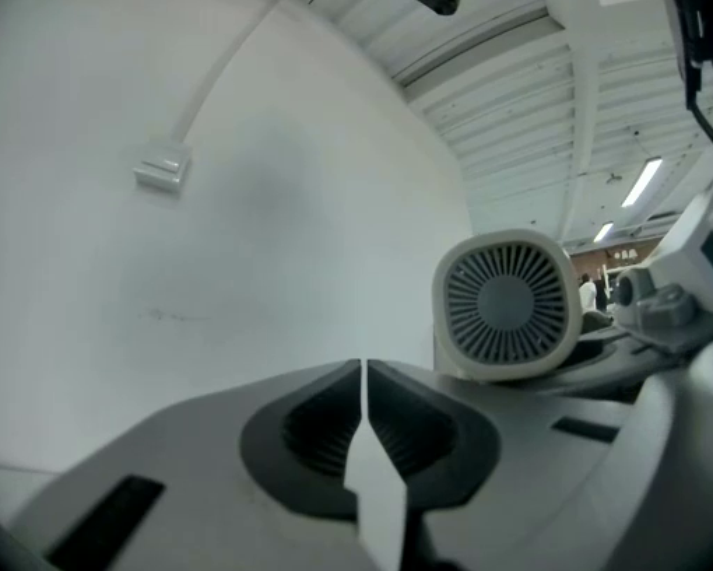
Between the spot at pixel <369, 275> and the spot at pixel <380, 81>, the greater distance from the camera belongs to the spot at pixel <380, 81>.
The distance from the camera to the spot at pixel <243, 144> comes out to 395 mm.
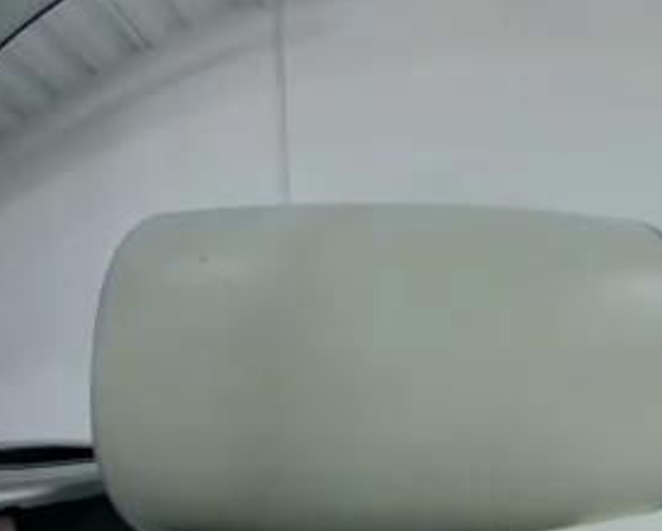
Between the spot at pixel <146, 136> and the spot at pixel <381, 170>, the greater distance from the camera belongs to the spot at pixel <146, 136>.
The distance from the camera to the spot at pixel <343, 357> comes out to 58 mm.
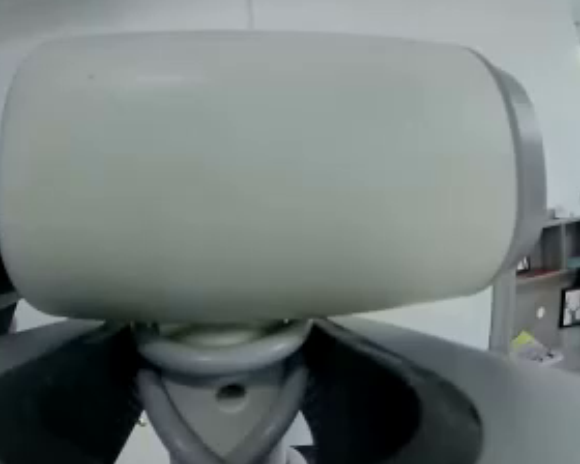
Between the spot at pixel <206, 251> and the spot at pixel <322, 23>, the greater distance from the camera belongs to the spot at pixel <322, 23>.
The distance from the camera to the spot at pixel <245, 210> comes out to 60 mm.
